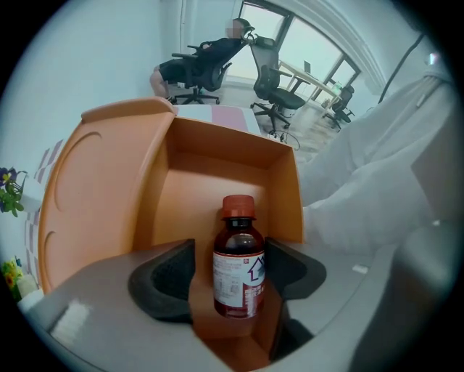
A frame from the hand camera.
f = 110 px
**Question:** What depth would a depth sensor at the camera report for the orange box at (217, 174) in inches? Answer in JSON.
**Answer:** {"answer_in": 5.5}

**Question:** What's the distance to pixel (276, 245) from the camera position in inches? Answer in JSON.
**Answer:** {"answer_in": 2.7}

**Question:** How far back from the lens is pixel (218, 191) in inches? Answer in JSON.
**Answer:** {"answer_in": 5.2}

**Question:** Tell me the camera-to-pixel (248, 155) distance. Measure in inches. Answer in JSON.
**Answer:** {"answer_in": 5.4}

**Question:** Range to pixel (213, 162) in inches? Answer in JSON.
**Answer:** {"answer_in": 5.6}

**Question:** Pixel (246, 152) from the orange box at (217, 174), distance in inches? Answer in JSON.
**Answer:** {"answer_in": 1.8}

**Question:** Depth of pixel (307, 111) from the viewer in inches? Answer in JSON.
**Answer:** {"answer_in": 76.7}

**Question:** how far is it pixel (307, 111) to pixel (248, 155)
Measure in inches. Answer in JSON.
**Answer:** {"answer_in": 118.4}

